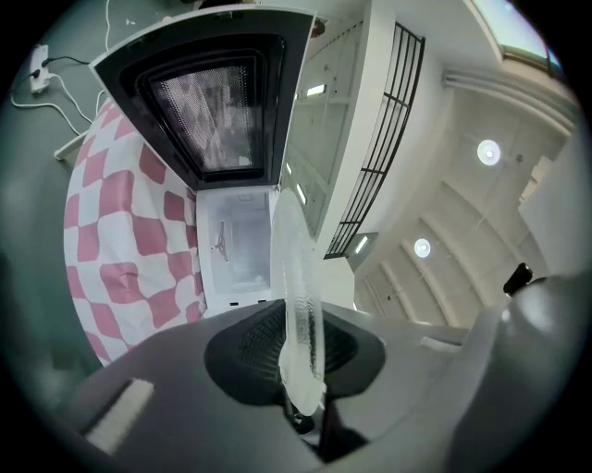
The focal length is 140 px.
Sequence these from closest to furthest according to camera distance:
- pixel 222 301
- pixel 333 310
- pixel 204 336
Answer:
pixel 204 336 → pixel 333 310 → pixel 222 301

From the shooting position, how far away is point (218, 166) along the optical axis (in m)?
0.296

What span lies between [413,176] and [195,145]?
3456mm

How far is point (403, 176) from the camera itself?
7.328ft

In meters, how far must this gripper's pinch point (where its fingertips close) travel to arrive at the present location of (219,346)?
0.074

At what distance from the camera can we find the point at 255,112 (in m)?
0.166

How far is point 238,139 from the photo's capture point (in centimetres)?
22.3

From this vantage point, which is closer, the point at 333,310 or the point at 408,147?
the point at 333,310

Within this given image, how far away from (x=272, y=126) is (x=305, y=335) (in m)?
0.271

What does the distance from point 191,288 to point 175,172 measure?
11.59 inches

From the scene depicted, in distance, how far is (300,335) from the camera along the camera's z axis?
9.1 cm

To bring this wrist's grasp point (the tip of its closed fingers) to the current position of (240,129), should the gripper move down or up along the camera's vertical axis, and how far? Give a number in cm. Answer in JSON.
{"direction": "up", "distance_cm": 23.6}

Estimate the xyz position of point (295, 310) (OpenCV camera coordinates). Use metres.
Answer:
(0.001, 0.058, 0.098)

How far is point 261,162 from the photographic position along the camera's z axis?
0.944 ft

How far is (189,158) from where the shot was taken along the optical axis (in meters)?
0.243

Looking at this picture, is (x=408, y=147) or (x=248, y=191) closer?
(x=248, y=191)

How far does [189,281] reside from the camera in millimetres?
303

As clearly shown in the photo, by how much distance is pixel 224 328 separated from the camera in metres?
0.061

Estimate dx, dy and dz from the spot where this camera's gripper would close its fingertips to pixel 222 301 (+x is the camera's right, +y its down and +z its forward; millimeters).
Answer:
(-210, 138, 238)

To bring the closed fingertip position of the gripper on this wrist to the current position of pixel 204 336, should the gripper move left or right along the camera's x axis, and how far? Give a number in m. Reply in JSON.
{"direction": "left", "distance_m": 0.051}

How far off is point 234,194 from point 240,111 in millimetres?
232

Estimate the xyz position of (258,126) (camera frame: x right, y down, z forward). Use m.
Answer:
(-0.058, -0.179, 0.192)

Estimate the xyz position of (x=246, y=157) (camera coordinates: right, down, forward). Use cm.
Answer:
(-10.3, -16.8, 27.3)

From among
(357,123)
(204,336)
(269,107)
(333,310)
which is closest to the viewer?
(204,336)

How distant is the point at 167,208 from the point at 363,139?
8.536 feet

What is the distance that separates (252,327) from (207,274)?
364 mm

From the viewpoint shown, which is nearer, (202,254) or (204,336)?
(204,336)
